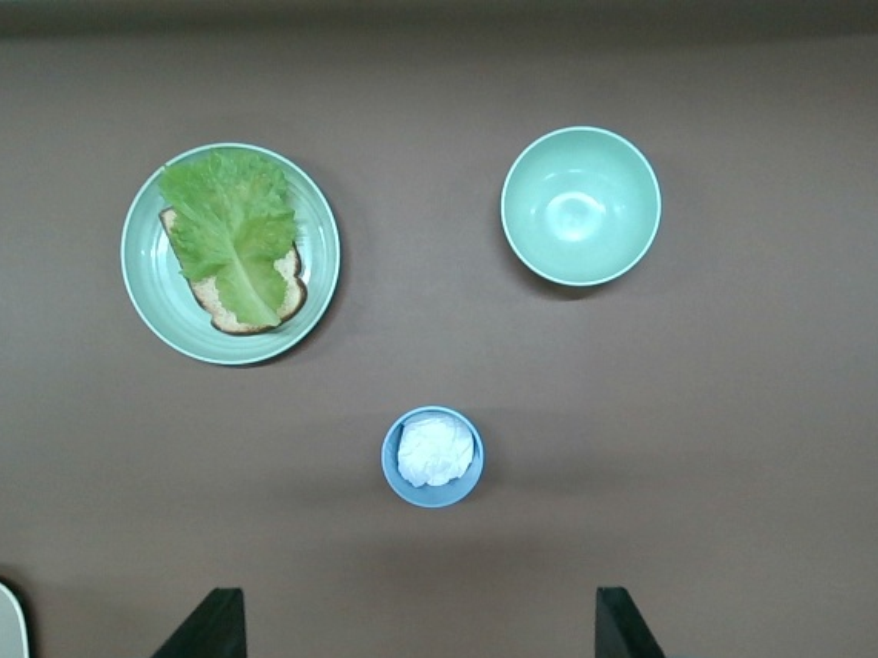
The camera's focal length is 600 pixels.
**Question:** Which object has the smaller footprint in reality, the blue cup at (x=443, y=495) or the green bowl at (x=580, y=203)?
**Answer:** blue cup

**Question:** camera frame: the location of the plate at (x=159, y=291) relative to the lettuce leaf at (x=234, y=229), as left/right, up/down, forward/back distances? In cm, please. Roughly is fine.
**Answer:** left by 8; down by 5; forward by 2

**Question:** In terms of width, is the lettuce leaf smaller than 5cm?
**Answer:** no

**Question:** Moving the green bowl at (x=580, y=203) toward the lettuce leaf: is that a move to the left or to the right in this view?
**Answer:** left

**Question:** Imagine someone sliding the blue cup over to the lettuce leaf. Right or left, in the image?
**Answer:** left

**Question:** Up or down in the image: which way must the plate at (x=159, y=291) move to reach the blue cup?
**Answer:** down

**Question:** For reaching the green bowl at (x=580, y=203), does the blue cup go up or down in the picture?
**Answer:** up

